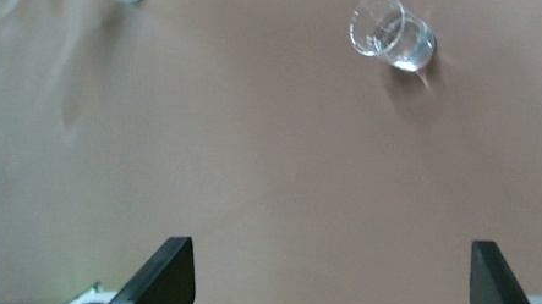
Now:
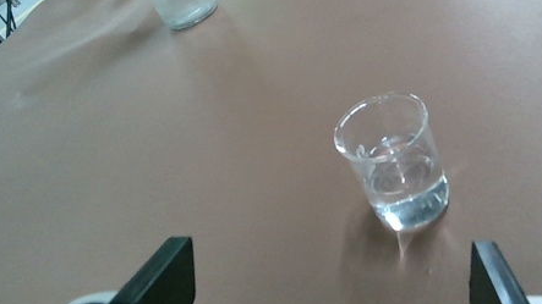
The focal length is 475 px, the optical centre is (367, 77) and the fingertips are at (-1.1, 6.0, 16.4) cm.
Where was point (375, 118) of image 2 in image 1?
[366, 15]
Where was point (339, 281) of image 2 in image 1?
[399, 115]
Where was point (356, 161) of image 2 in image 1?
[377, 54]
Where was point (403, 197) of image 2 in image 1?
[409, 50]
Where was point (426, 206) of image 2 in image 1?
[425, 49]
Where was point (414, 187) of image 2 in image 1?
[411, 41]
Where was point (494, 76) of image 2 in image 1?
out of view
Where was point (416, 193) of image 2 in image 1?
[415, 44]
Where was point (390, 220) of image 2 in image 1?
[407, 66]
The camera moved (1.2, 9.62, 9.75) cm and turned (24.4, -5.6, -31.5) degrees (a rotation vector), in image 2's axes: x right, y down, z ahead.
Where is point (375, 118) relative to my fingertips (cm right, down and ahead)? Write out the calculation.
In image 1: (366, 15)
Lens distortion: small
Without the rotation = (366, 15) rotated by (-24.4, 5.6, 31.5) degrees = (389, 234)
Disparity in y = 234 - 118 = 116 px
Pixels from centre = 234 - 77 = 157 px
Depth = (focal length × move down - pixels from centre × move ahead) / disparity = (475 × 9.62 - 157 × 9.75) / 116 = (4569.5 - 1530.75) / 116 = 3038.75 / 116 = 26.2 cm
Right of the camera = (x - centre x) × depth / focal length = (375 - 367) × 26.2 / 475 = 0.4 cm
Down from the camera = (y - centre y) × depth / focal length = (118 - 77) × 26.2 / 475 = 2.3 cm
Offset = (right, down, depth) - fingertips = (0.4, 2.3, 26.2) - (-1.1, 6.0, 16.4) = (1.5, -3.7, 9.8) cm
Between the fingers? no
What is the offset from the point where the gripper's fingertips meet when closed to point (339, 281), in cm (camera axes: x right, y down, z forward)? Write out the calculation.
In image 1: (399, 115)
Lens distortion: small
Without the rotation = (399, 115) rotated by (-24.4, 5.6, 31.5) degrees = (363, 358)
Disparity in y = 358 - 281 = 77 px
Pixels from centre = 358 - 77 = 281 px
Depth = (focal length × move down - pixels from centre × move ahead) / disparity = (475 × 9.62 - 281 × 9.75) / 77 = (4569.5 - 2739.75) / 77 = 1829.75 / 77 = 23.8 cm
Right of the camera = (x - centre x) × depth / focal length = (339 - 367) × 23.8 / 475 = -1.4 cm
Down from the camera = (y - centre y) × depth / focal length = (281 - 77) × 23.8 / 475 = 10.2 cm
Offset = (right, down, depth) - fingertips = (-1.4, 10.2, 23.8) - (-1.1, 6.0, 16.4) = (-0.3, 4.2, 7.4) cm
Between the fingers? no
